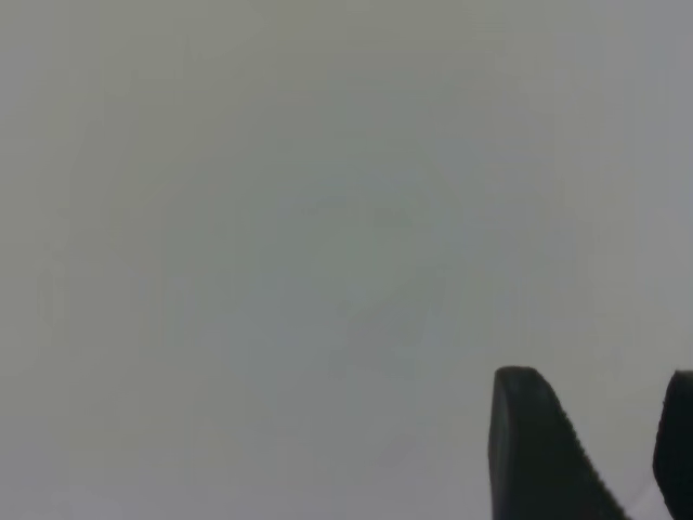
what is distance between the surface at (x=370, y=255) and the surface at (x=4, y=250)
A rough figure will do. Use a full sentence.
The 3D distance between the surface at (x=370, y=255) and the surface at (x=4, y=250) comes to 19 centimetres.

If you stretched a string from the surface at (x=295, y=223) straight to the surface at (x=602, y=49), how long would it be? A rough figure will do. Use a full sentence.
The actual distance between the surface at (x=295, y=223) and the surface at (x=602, y=49) is close to 20 centimetres.

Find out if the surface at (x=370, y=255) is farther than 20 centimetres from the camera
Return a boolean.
True

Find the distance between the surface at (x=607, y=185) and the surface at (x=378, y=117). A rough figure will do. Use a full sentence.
Between the surface at (x=607, y=185) and the surface at (x=378, y=117), the distance is 16 centimetres.

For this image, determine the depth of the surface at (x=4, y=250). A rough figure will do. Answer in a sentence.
The distance between the camera and the surface at (x=4, y=250) comes out to 33 centimetres.

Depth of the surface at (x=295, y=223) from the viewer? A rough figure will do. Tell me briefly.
The depth of the surface at (x=295, y=223) is 37 centimetres.

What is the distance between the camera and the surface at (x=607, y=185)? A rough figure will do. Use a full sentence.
Seen from the camera, the surface at (x=607, y=185) lies at a depth of 42 centimetres.

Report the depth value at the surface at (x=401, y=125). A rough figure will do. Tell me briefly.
The surface at (x=401, y=125) sits 37 centimetres from the camera.

